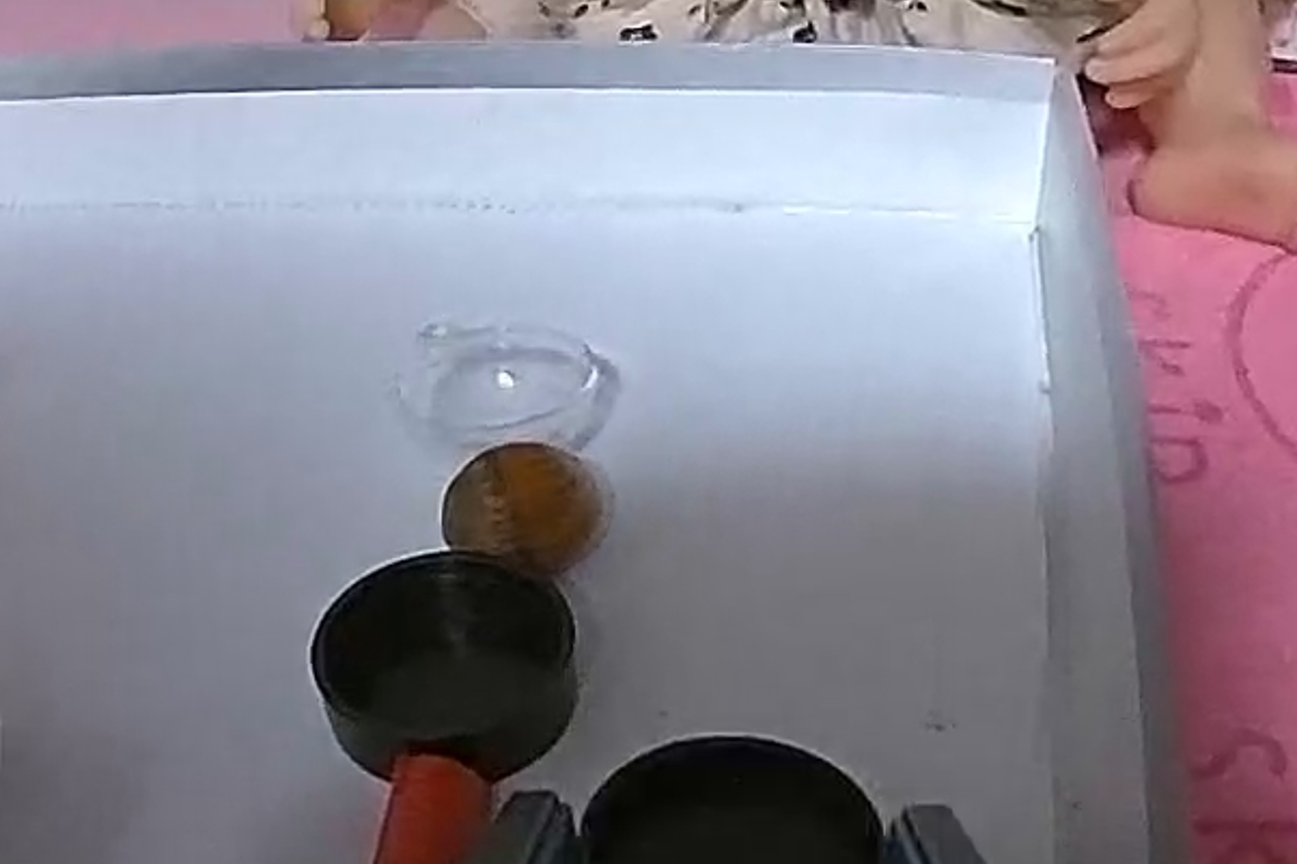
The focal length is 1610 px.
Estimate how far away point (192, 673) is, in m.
0.210
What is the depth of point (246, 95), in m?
0.297
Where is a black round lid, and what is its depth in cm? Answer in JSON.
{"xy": [727, 862], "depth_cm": 16.4}
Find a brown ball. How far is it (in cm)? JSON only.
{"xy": [524, 503], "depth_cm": 21.8}
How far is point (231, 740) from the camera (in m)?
0.201
